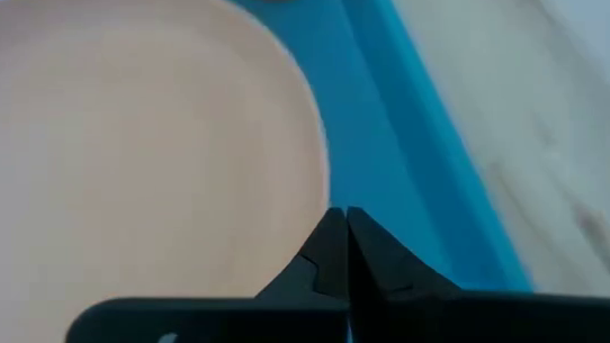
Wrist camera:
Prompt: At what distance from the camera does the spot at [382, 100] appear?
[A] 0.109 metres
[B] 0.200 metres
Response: [B]

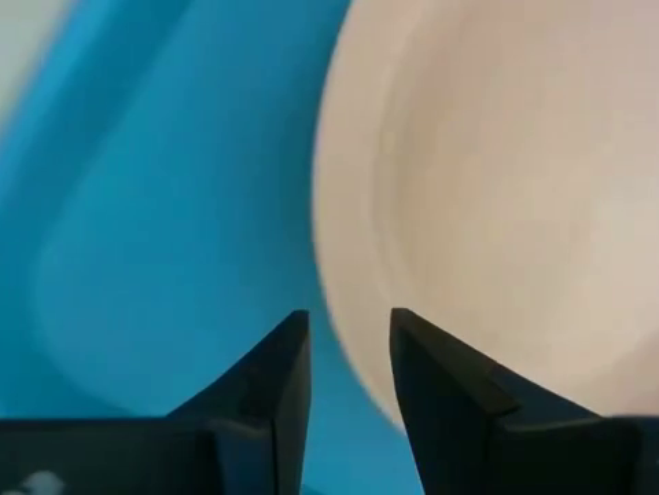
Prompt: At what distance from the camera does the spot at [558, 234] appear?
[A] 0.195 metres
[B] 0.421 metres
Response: [A]

